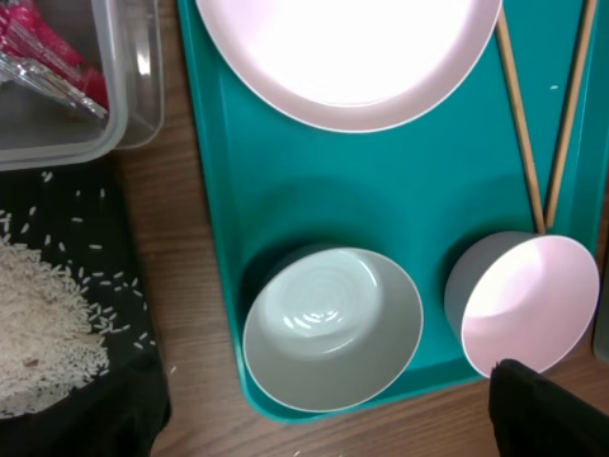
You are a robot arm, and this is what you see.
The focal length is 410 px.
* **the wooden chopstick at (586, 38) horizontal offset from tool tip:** 18cm to the right
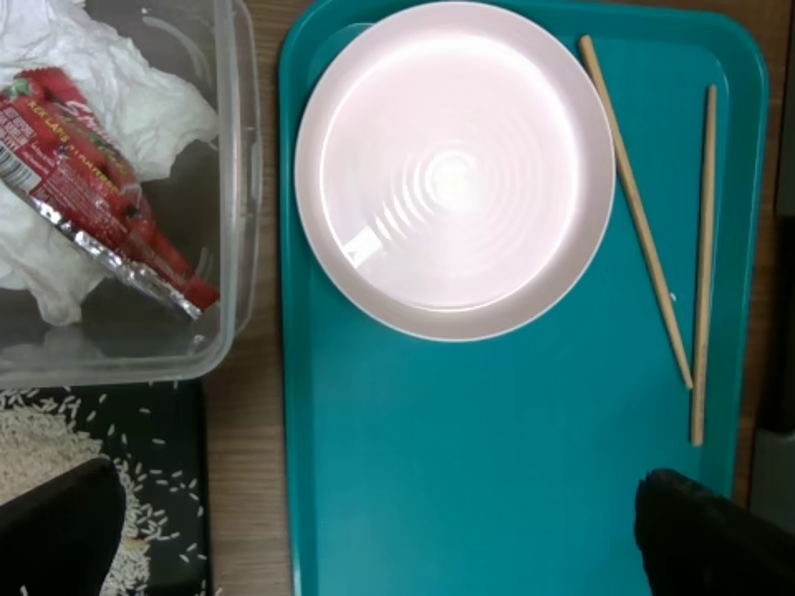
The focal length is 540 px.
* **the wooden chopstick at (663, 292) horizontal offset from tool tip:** 18cm to the right
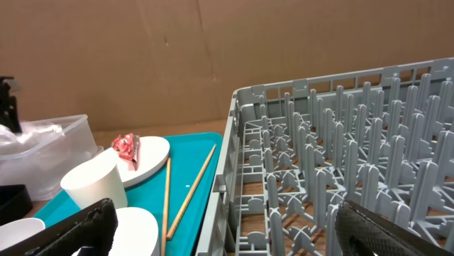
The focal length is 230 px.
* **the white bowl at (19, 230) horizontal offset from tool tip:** 30cm to the left
